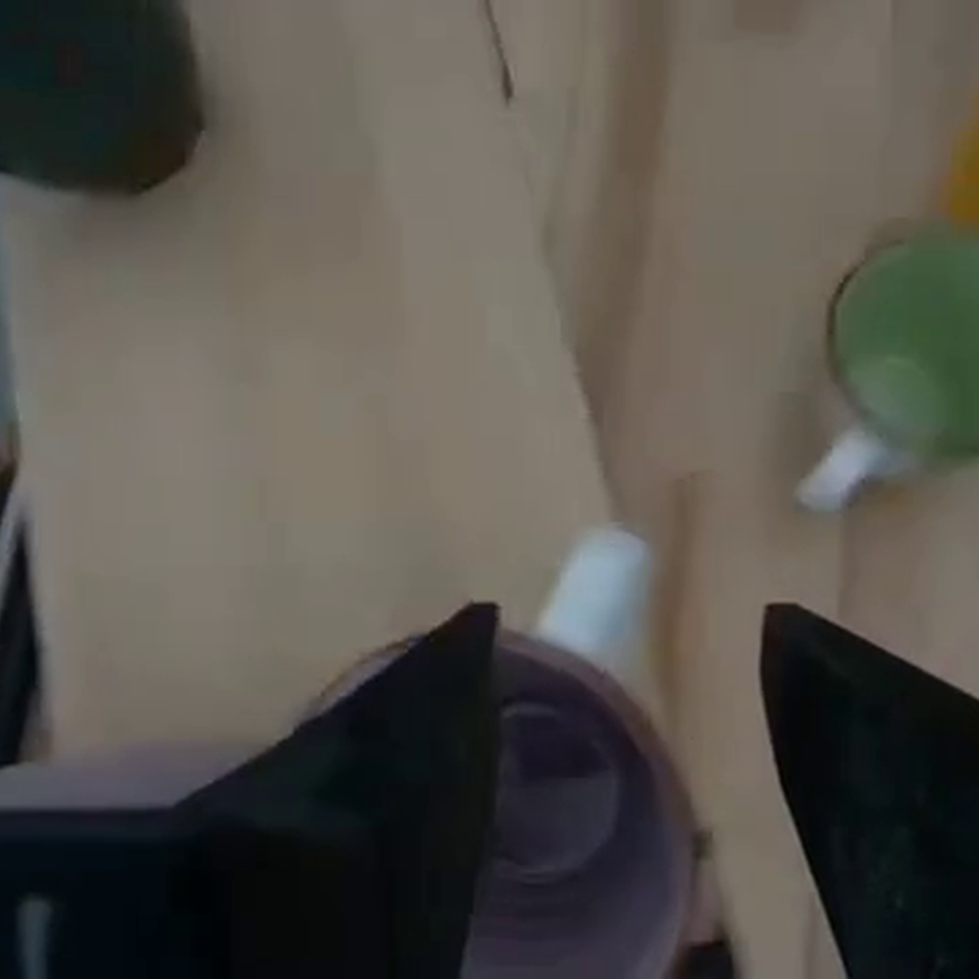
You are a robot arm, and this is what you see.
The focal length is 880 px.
### What is the lateral distance, with direction, from the gripper tips to the teal mug at column 36, row 91?
Left by 159 mm

### Is the teal mug at column 36, row 91 beyond where the jaws end up after a 100 mm advance along their pointing direction? Reply YES or NO.
YES

### Need the left-right offset of the white handle at column 860, row 458 wrt the fingertips.
Right by 98 mm

